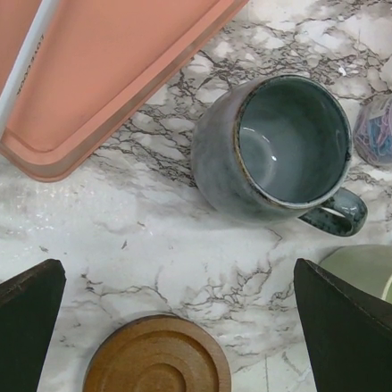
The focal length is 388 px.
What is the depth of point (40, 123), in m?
0.252
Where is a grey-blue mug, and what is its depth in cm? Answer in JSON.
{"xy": [283, 143], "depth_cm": 30.0}
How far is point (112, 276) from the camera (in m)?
0.281
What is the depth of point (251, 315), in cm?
31.1
